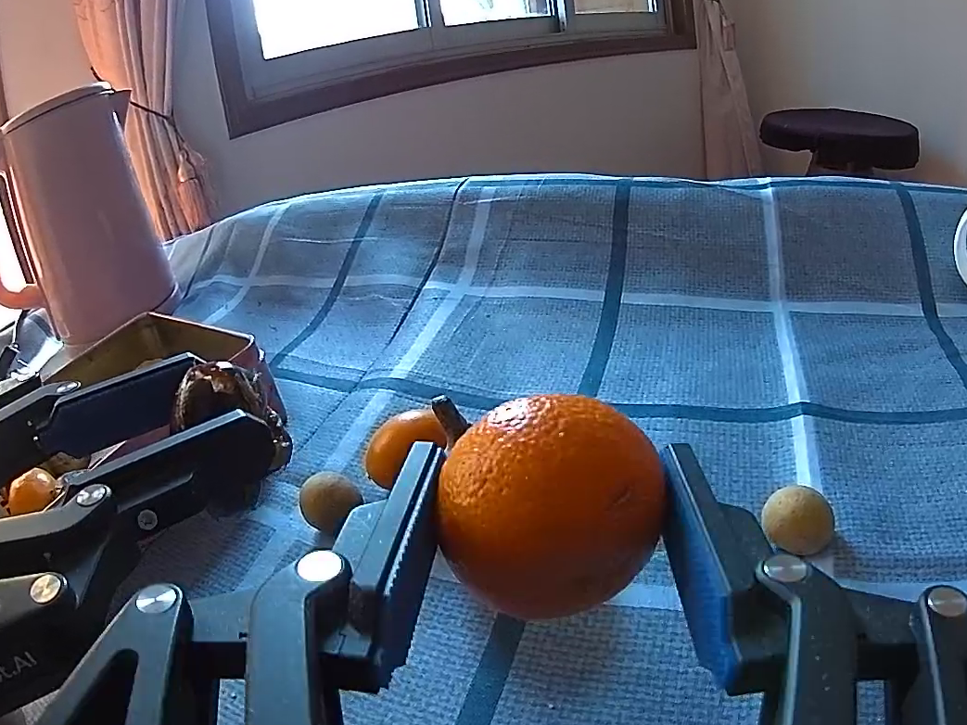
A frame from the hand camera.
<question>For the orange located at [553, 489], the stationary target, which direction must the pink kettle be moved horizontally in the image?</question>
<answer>right</answer>
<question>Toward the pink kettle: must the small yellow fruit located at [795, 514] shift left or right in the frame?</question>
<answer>left</answer>
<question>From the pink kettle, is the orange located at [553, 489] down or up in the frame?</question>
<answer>down</answer>
